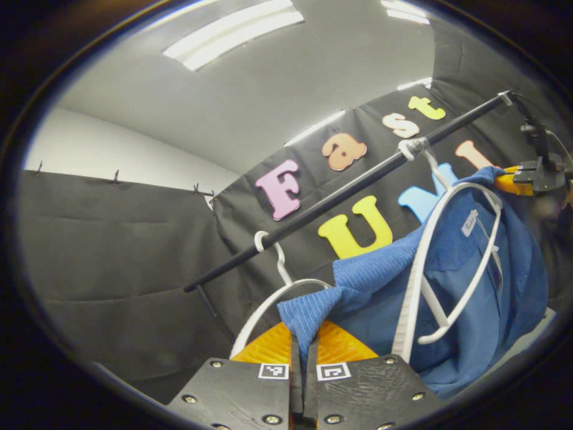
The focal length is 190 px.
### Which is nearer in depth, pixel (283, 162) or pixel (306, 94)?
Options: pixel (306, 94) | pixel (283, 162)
pixel (283, 162)

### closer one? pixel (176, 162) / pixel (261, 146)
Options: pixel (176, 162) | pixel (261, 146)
pixel (176, 162)

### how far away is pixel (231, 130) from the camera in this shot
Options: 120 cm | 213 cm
213 cm

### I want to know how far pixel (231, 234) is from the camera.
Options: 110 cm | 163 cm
110 cm

